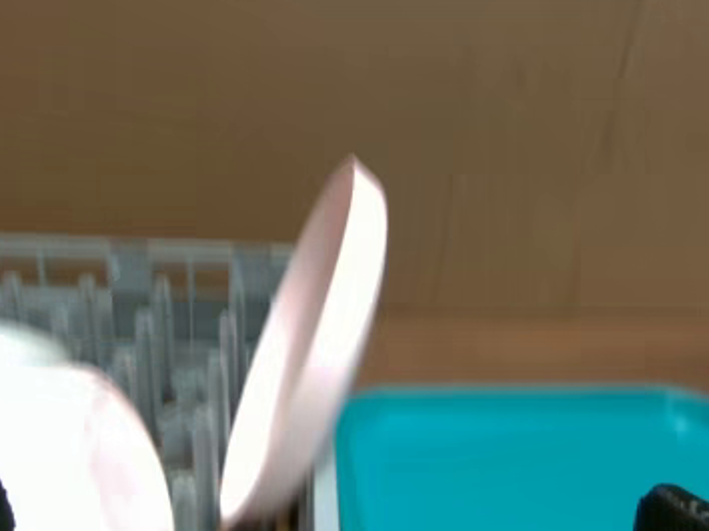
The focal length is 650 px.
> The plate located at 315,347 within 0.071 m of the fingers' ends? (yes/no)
No.
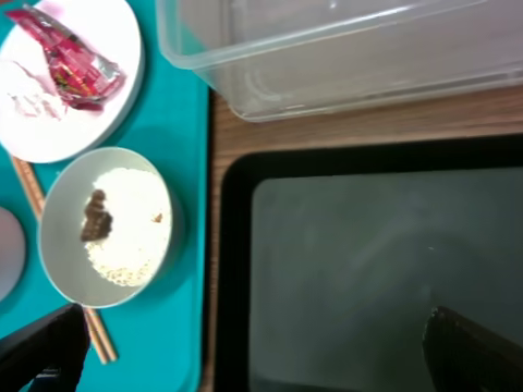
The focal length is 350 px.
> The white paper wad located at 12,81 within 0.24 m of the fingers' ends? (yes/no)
No.
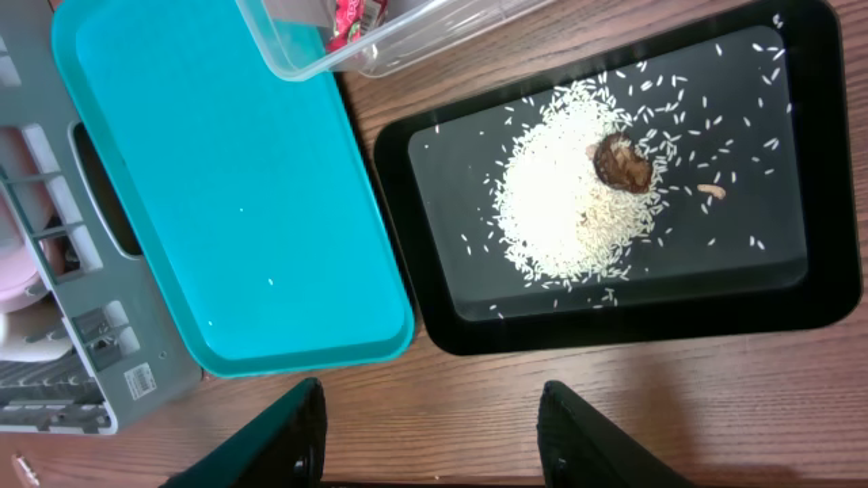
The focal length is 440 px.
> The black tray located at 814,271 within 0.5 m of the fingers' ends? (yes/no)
Yes.
